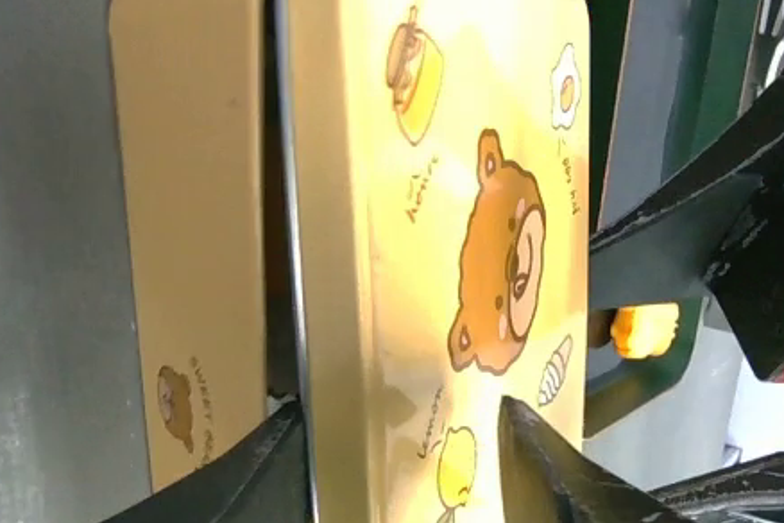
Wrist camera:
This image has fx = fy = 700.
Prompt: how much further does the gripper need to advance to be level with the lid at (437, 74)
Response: Looks like 0.041 m.

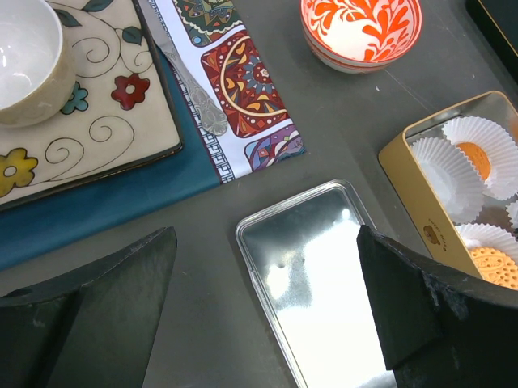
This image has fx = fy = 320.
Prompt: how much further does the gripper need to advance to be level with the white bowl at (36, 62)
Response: Looks like 0.198 m.

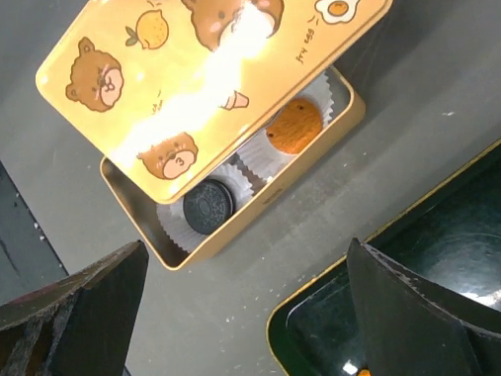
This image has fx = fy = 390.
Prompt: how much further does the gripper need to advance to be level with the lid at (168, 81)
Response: Looks like 0.117 m.

